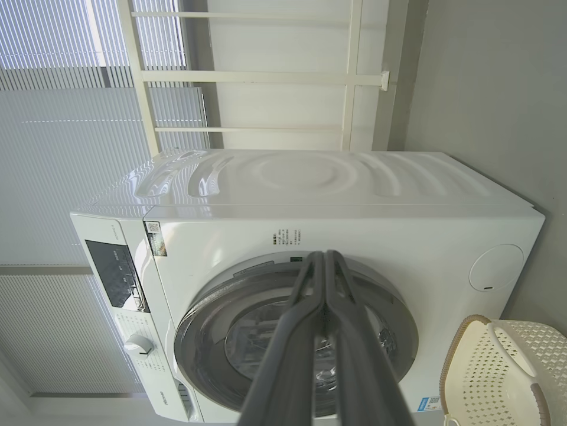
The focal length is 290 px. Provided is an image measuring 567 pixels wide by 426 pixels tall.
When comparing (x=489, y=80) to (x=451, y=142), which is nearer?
(x=489, y=80)

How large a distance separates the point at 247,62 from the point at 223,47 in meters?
0.095

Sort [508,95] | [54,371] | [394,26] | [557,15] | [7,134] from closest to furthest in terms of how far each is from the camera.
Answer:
[557,15], [508,95], [394,26], [7,134], [54,371]

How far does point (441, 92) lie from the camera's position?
0.796 metres

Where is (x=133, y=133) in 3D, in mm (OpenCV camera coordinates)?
(-593, -316, 1208)

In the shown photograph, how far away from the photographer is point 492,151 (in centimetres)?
58.6

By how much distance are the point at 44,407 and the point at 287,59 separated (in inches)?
101.82

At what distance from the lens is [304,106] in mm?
1123

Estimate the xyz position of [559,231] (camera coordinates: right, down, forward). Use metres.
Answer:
(0.457, 0.030, 0.428)

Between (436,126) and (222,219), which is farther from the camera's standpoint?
(436,126)

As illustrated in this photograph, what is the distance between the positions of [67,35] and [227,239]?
1150 millimetres

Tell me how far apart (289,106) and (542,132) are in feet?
2.760

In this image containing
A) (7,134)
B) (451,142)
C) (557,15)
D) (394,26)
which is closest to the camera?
(557,15)

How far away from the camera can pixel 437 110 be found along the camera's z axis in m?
0.817

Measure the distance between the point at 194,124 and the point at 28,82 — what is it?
2.050 ft

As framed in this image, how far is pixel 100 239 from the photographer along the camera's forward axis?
0.463m

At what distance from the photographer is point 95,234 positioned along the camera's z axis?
0.461 m

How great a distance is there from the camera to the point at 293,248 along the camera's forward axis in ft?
1.429

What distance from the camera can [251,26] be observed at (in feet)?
3.329

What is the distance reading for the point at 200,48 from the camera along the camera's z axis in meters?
1.049

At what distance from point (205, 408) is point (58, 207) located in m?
1.184

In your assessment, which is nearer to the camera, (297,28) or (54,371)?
(297,28)

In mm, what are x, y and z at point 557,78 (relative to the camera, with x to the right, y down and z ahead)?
(448, -222, 417)
